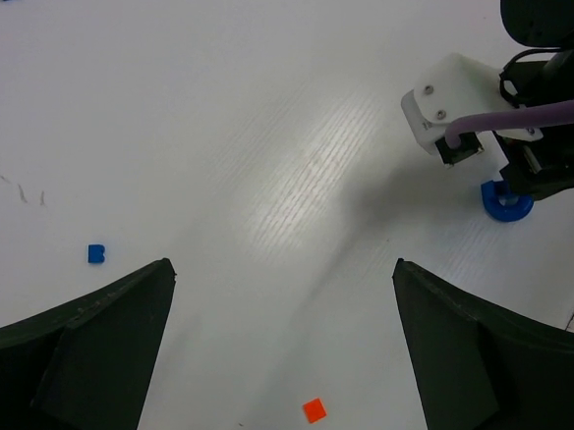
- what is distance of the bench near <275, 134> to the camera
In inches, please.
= 14.6
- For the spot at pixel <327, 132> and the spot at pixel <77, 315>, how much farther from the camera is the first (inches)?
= 11.1
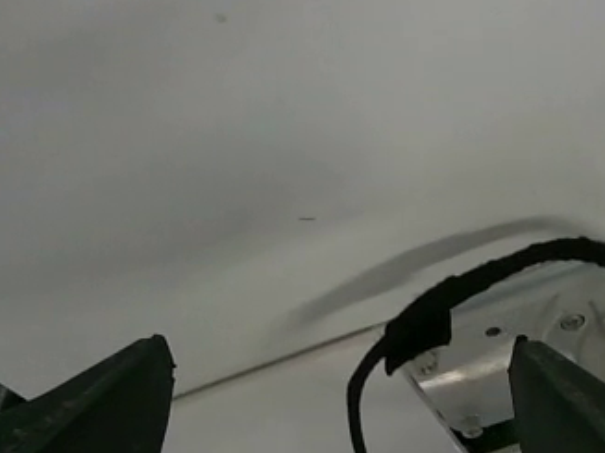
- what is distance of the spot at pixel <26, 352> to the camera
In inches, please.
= 11.7
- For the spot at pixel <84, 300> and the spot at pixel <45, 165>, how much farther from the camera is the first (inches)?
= 1.8
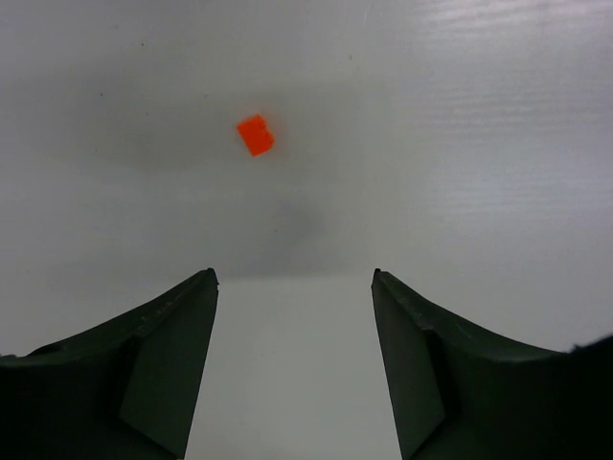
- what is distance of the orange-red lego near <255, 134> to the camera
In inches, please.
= 6.8
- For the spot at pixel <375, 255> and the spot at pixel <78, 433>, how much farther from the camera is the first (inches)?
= 5.5
